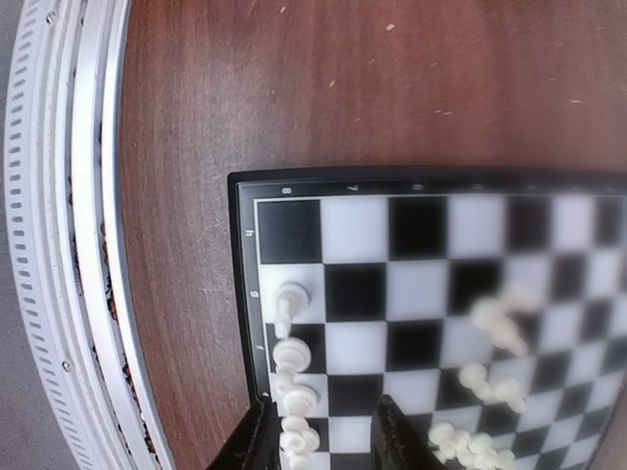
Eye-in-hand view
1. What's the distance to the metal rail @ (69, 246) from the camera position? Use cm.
It's about 19.1 cm away.
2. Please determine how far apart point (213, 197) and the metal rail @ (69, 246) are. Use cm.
That's roughly 12.3 cm.
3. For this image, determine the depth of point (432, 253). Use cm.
About 15.8 cm from the camera.
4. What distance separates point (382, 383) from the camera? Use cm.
Depth: 17.0 cm.
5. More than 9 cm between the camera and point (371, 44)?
Yes
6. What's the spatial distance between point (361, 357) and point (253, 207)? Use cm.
That's roughly 9.7 cm.
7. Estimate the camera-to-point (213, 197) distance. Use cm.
Roughly 17.9 cm from the viewpoint.
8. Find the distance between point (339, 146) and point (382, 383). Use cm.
Straight line: 13.1 cm.
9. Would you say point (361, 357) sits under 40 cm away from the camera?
Yes
